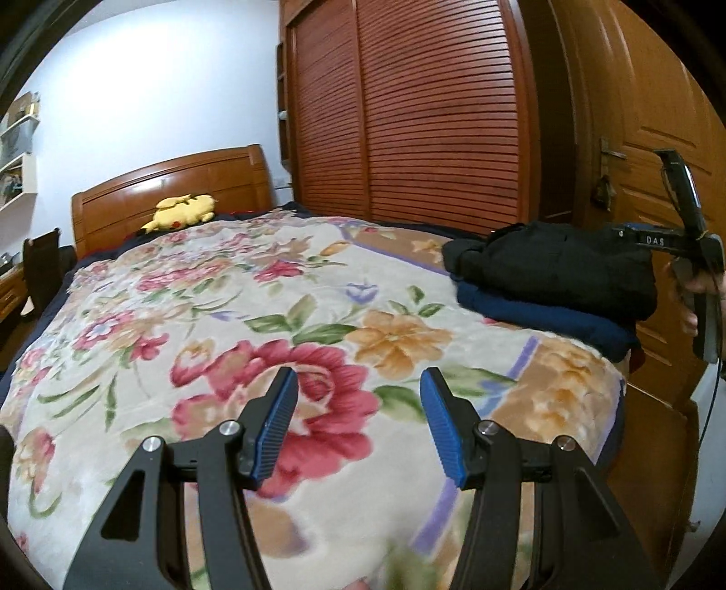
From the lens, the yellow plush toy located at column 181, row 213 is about 1292 mm away.
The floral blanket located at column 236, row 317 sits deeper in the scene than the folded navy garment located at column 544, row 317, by 136 mm.
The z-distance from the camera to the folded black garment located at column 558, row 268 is 324 mm.
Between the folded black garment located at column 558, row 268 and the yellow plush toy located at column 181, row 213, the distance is 1687 mm.
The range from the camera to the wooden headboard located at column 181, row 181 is 1395 mm.
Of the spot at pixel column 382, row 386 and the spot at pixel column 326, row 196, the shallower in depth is the spot at pixel column 382, row 386.
